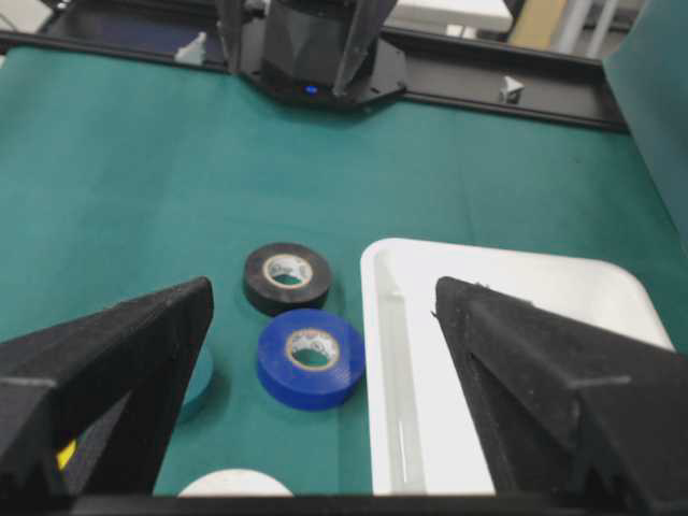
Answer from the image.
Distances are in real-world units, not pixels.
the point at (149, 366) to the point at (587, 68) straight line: 87.1 cm
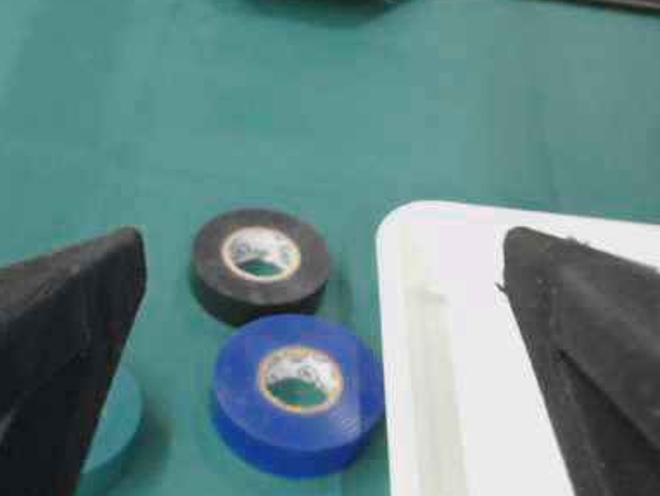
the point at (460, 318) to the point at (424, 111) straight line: 16.7 cm
